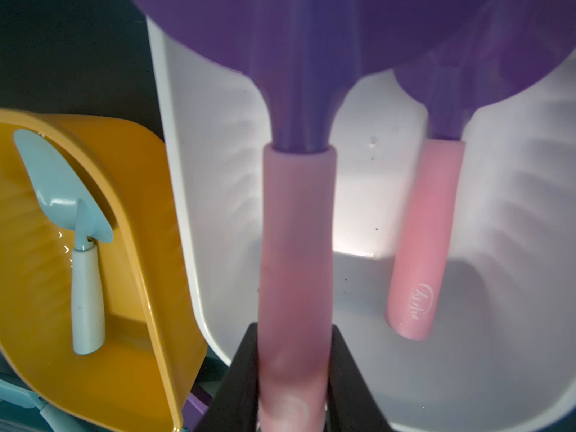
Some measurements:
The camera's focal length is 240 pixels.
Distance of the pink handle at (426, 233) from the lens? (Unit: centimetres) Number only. 12.4
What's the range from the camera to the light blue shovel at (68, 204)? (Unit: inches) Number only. 7.7
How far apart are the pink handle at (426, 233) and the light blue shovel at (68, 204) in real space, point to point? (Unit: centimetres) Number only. 25.8
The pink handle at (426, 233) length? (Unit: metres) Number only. 0.101
